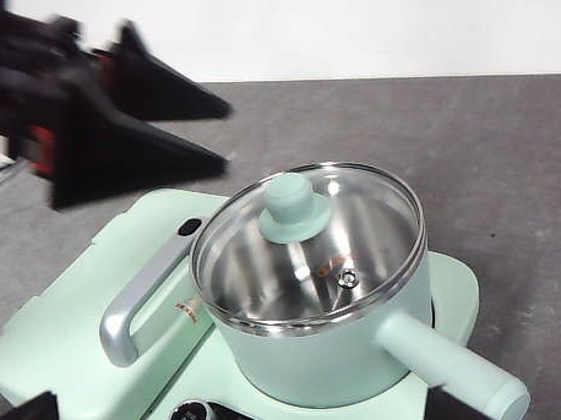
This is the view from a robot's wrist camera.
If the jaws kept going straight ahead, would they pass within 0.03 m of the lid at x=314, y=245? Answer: no
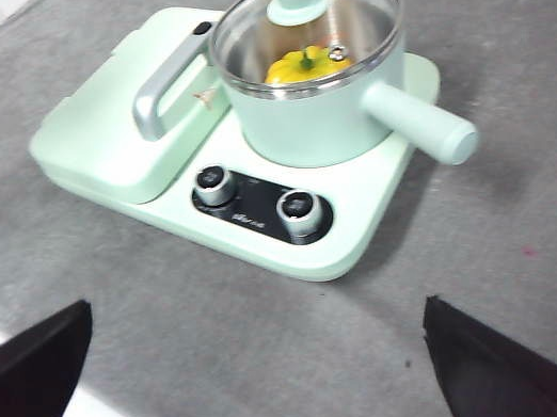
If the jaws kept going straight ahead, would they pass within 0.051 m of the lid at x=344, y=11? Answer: no
